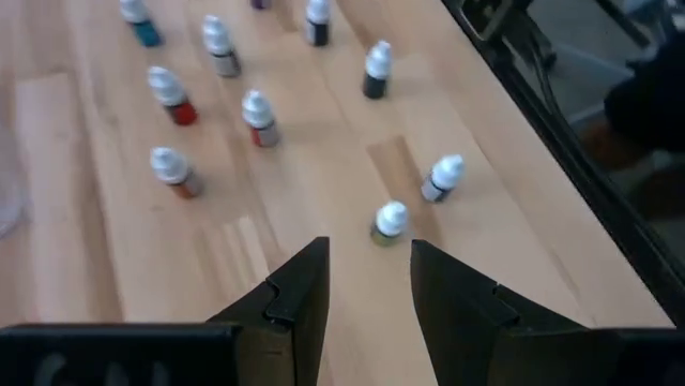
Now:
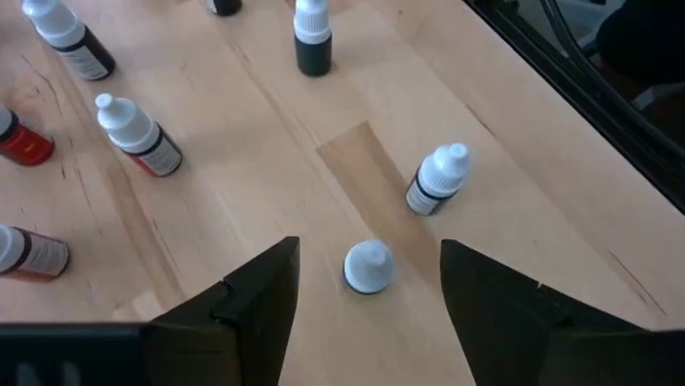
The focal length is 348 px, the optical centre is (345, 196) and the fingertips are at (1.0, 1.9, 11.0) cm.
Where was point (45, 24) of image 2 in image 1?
[216, 40]
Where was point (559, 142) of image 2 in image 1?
[530, 166]
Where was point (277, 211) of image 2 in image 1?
[336, 184]
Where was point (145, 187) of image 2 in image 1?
[251, 151]
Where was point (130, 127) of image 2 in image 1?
[262, 112]
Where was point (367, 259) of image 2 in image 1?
[393, 211]
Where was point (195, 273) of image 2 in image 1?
[278, 212]
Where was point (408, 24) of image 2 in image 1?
[442, 73]
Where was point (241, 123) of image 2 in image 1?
[319, 122]
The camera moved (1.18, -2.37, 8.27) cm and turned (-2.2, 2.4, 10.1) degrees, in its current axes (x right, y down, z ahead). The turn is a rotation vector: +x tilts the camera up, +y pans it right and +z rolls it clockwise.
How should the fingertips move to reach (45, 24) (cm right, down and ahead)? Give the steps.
In image 1: (216, 40)
Lens distortion: small
Without the rotation = (216, 40) rotated by (2.2, -2.4, -10.1) degrees = (169, 48)
Disparity in x = 169 - 45 = 124 px
Pixels from centre = 169 - 345 = -176 px
Depth = (focal length * move right - pixels from centre * move ahead) / disparity = (348 * 1.18 - (-176) * 8.27) / 124 = (410.64 - (-1455.52)) / 124 = 1866.16 / 124 = 15.0 cm
Right of the camera: about -13.1 cm
Down from the camera: about -7.5 cm
Offset = (right, down, depth) - fingertips = (-13.1, -7.5, 15.0) - (1.0, 1.9, 11.0) = (-14.1, -9.4, 4.0) cm
If I closed now, would that point be between the fingertips? no
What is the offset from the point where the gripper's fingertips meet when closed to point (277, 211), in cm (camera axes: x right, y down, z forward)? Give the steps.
In image 1: (336, 184)
Lens distortion: small
Without the rotation = (336, 184) rotated by (2.2, -2.4, -10.1) degrees = (318, 174)
Disparity in x = 318 - 277 = 41 px
Pixels from centre = 318 - 345 = -27 px
Depth = (focal length * move right - pixels from centre * move ahead) / disparity = (348 * 1.18 - (-27) * 8.27) / 41 = (410.64 - (-223.29)) / 41 = 633.93 / 41 = 15.5 cm
Right of the camera = (x - centre x) * depth / focal length = (277 - 345) * 15.5 / 348 = -3.0 cm
Down from the camera = (y - centre y) * depth / focal length = (211 - 196) * 15.5 / 348 = 0.7 cm
Offset = (right, down, depth) - fingertips = (-3.0, 0.7, 15.5) - (1.0, 1.9, 11.0) = (-4.0, -1.2, 4.5) cm
If I closed now, would that point be between the fingertips? no
